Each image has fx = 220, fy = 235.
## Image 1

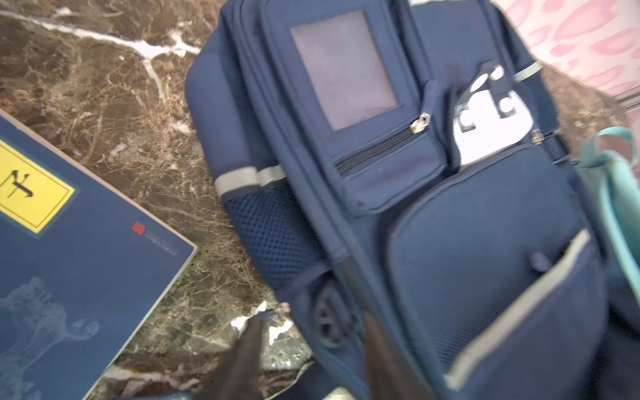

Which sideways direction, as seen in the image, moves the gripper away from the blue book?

right

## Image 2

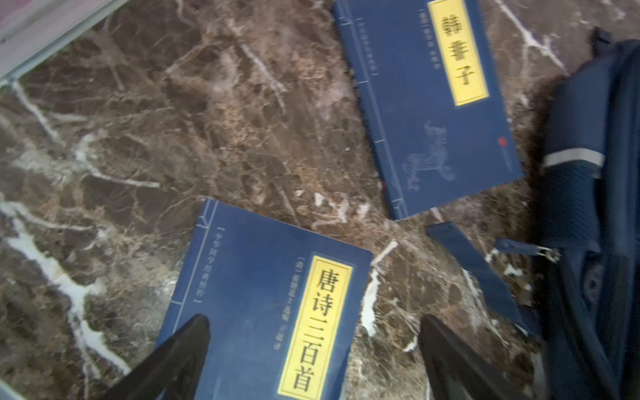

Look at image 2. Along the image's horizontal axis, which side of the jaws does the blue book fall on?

right

